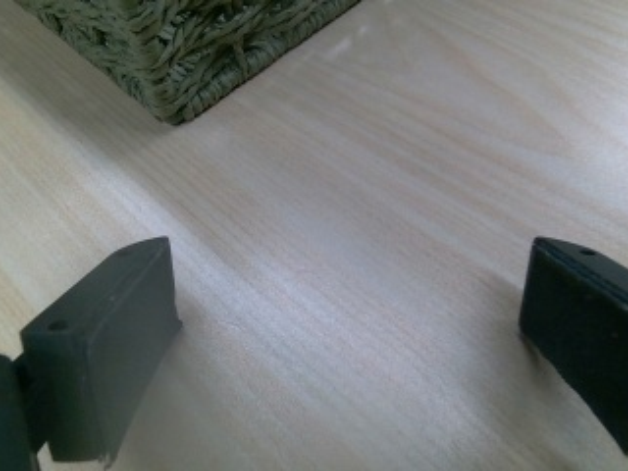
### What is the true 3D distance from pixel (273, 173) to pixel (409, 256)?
roughly 5.8 cm

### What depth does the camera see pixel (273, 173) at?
That's 15.9 cm.

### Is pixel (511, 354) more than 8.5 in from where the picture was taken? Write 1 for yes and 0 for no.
0

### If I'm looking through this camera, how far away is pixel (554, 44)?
Roughly 18.5 cm from the viewpoint.

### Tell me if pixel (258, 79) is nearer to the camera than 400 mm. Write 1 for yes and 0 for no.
1

